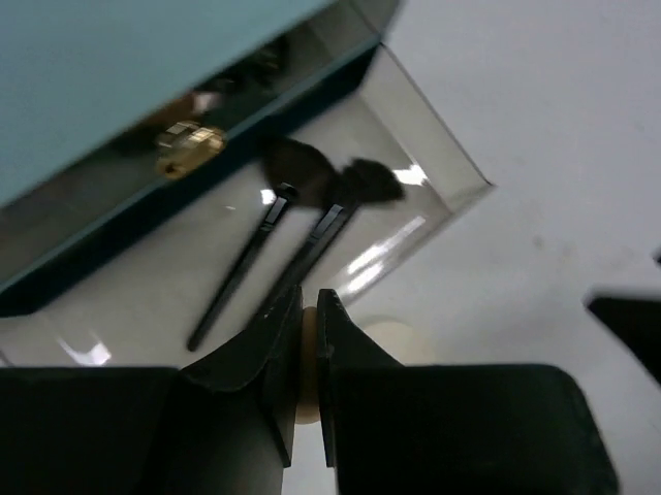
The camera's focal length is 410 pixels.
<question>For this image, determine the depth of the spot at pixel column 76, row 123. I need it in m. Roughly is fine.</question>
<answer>Somewhere near 0.17 meters.</answer>
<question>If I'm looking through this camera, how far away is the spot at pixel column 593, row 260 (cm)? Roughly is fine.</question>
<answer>Somewhere near 38 centimeters.</answer>
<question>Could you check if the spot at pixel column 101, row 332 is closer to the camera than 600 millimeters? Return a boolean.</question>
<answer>True</answer>
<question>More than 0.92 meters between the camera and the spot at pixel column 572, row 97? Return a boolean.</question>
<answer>False</answer>
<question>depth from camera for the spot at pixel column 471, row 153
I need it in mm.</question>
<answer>Approximately 374 millimeters.</answer>
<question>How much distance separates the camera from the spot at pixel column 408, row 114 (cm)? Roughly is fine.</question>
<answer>Looks like 37 centimeters.</answer>
